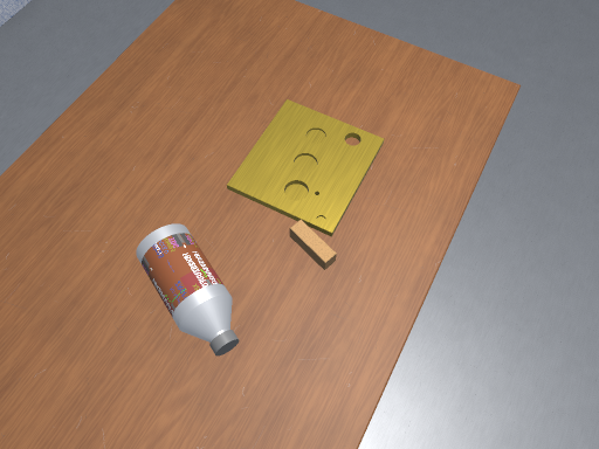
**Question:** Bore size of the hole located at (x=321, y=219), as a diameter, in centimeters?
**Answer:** around 1.3 centimetres

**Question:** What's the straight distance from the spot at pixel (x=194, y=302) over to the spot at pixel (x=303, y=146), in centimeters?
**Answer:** around 28.6 centimetres

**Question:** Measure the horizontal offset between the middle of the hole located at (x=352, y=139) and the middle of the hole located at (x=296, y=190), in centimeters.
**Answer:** around 11.8 centimetres

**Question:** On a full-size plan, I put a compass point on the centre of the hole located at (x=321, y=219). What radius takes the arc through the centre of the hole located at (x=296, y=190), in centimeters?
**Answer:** around 5.5 centimetres

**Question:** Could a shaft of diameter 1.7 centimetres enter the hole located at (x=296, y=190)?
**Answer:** yes

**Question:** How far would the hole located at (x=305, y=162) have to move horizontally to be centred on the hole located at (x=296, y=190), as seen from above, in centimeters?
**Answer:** around 4.7 centimetres

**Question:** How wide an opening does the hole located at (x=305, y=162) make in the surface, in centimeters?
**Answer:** around 3.3 centimetres

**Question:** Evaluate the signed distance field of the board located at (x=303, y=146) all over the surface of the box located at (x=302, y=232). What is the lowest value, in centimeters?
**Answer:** around 0.7 centimetres

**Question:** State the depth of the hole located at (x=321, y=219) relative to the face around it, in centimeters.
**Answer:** around 0.4 centimetres

